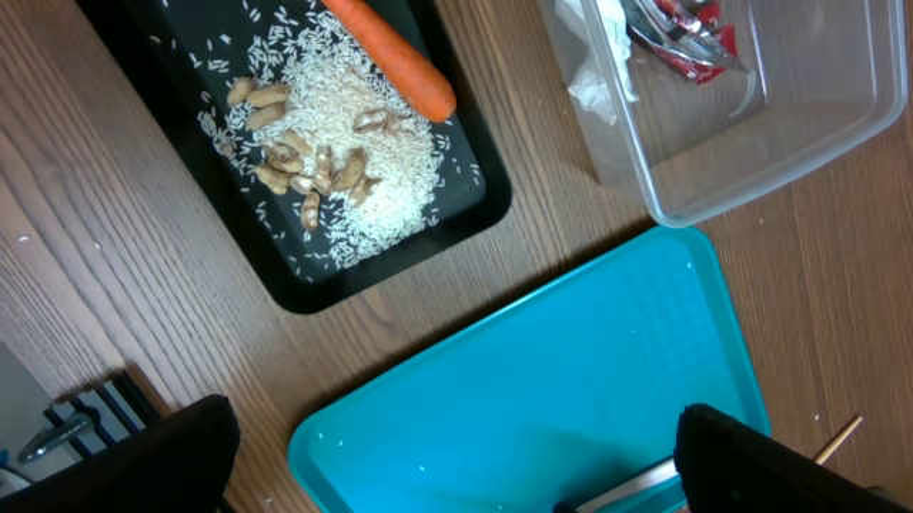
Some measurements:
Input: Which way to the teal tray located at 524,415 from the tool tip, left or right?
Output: Right.
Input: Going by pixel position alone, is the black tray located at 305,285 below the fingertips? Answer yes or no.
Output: No.
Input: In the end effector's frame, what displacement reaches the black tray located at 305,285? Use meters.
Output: Left 0.118 meters, then down 0.105 meters, then forward 0.242 meters.
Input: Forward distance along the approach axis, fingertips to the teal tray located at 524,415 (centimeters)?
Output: About 25.2 centimeters.
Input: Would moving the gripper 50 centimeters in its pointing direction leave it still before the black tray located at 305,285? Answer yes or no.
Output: No.
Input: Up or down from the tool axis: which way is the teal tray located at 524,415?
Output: Down.
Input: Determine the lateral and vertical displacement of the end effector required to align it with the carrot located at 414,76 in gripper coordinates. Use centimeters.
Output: Left 2.9 centimeters, then up 4.5 centimeters.
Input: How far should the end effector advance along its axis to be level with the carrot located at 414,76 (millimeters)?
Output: About 260 millimeters.
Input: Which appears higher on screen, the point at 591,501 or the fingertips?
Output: The fingertips.
